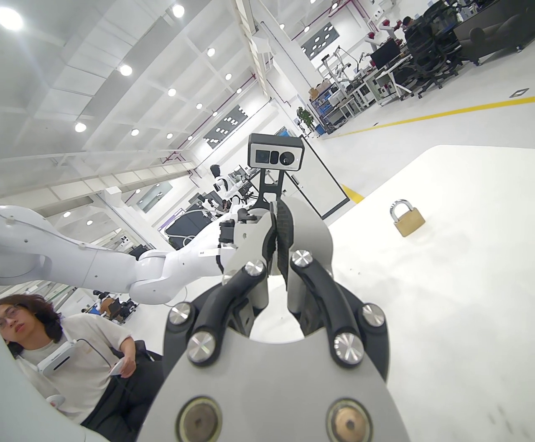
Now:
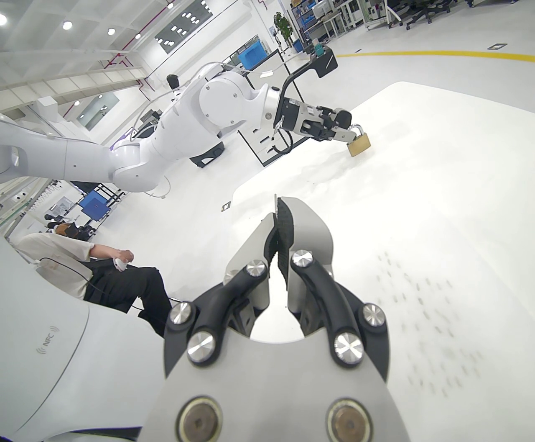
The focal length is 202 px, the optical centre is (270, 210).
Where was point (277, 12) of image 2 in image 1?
[299, 107]
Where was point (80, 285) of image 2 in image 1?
[106, 375]
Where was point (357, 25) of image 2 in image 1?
[370, 104]
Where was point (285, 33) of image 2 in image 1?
[307, 121]
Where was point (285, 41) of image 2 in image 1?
[308, 127]
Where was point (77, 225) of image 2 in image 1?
[121, 301]
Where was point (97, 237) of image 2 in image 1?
[137, 313]
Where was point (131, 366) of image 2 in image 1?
out of view
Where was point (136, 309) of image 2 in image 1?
hidden
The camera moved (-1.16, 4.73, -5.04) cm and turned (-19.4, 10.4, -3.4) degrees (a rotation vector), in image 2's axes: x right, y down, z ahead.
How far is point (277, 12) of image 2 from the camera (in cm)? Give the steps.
In image 1: (299, 107)
Lens distortion: too large to triangulate
Depth: about 474.7 cm
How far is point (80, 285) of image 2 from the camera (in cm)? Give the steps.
In image 1: (106, 375)
Lens distortion: too large to triangulate
Depth: about 93.8 cm
